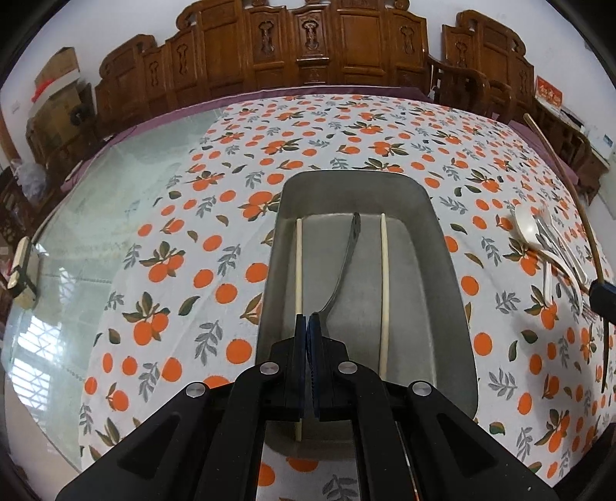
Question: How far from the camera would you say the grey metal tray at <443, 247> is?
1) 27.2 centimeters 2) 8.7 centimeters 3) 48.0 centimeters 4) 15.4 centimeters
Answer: 4

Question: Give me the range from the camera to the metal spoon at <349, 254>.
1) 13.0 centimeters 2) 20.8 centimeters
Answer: 2

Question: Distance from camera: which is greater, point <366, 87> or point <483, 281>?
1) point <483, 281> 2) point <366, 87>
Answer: 2

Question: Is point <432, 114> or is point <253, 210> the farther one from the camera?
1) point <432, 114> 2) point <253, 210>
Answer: 1

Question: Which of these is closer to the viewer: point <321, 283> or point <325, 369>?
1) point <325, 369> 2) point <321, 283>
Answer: 1

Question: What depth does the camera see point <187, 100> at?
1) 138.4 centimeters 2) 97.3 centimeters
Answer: 2

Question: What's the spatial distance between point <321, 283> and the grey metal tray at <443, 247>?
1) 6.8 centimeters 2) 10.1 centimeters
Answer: 2

